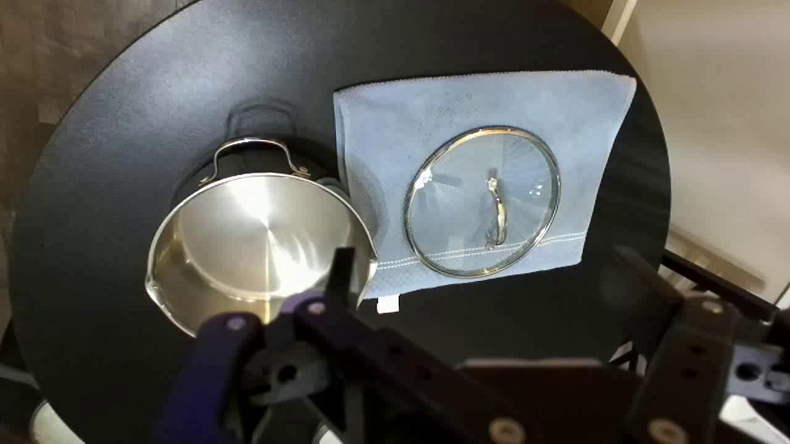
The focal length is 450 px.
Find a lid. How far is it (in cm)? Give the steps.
Position in the image: (484, 192)
Edge pixels: (416, 254), (548, 148)
Apparent size = sqrt((548 - 416)**2 + (254 - 148)**2) = 169 px
Real size ~ 25.3 cm
Depth = focal length * real size / apparent size = 450 * 25.3 / 169 = 67.4 cm
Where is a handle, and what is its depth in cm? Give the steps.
Position in the image: (495, 239)
Edge pixels: (496, 245), (497, 179)
Apparent size = sqrt((497 - 496)**2 + (245 - 179)**2) = 66 px
Real size ~ 10.3 cm
Depth = focal length * real size / apparent size = 450 * 10.3 / 66 = 70.2 cm
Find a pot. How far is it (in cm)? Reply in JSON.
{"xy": [245, 242], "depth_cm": 62.3}
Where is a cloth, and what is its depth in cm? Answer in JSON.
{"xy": [402, 116], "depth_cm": 59.3}
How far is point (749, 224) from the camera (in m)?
0.970
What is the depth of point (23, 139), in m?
1.299
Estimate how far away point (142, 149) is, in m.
0.545
